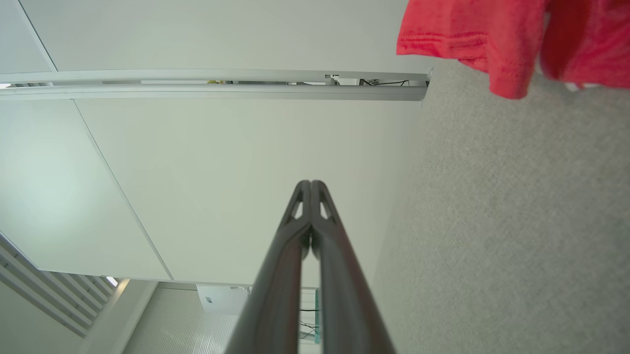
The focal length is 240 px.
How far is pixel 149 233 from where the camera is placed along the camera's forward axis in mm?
1042

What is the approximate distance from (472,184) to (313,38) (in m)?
0.510

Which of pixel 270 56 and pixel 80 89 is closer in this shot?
pixel 270 56

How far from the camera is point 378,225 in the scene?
930 millimetres

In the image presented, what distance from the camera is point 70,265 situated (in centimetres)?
124.2

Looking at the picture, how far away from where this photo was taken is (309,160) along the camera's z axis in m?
0.775

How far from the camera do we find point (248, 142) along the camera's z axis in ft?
2.468

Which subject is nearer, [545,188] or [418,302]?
[545,188]

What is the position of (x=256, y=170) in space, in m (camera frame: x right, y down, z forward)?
(-0.195, -0.009, 0.813)

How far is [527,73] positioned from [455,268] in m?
0.191

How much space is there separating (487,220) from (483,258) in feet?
0.106

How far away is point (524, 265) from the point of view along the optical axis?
15.3 cm

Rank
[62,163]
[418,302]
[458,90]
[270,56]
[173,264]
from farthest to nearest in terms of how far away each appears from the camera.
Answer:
[173,264] > [62,163] > [270,56] > [418,302] > [458,90]

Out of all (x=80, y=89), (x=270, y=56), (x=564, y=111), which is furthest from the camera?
(x=80, y=89)

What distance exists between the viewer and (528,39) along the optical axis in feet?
0.333

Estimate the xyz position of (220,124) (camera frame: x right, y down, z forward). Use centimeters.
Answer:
(-27.9, -14.6, 72.1)

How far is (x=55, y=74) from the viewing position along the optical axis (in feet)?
2.144

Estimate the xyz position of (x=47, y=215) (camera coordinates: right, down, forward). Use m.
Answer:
(-1.180, 0.188, 1.008)

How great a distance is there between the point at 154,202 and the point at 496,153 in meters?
1.078

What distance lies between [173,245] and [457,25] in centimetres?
125.4

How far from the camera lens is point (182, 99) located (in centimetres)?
68.1

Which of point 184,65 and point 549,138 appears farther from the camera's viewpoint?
point 184,65

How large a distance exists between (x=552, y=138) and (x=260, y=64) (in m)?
0.614
